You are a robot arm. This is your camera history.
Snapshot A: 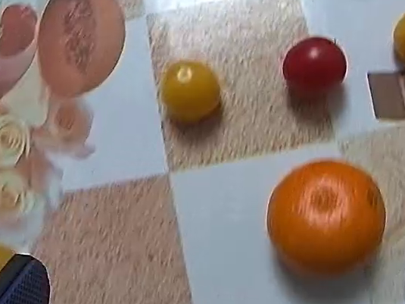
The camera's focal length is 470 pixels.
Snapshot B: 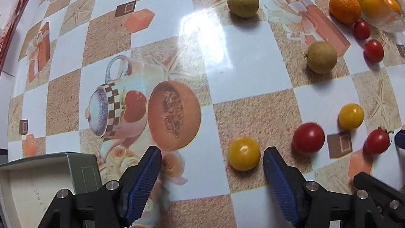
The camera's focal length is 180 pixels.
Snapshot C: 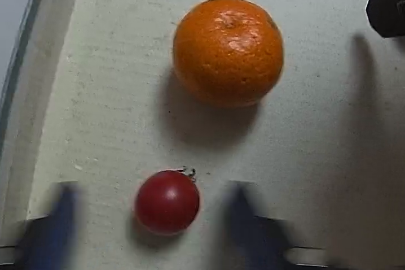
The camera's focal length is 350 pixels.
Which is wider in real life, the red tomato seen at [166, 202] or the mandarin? mandarin
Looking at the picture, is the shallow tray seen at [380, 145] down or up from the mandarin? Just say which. down
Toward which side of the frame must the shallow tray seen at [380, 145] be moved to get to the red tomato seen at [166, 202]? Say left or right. left
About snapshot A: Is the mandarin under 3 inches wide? Yes.
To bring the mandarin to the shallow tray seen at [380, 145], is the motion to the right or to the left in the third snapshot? right
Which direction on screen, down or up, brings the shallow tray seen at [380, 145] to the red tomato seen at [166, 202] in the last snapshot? down
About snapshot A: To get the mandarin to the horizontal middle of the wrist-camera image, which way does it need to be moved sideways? left
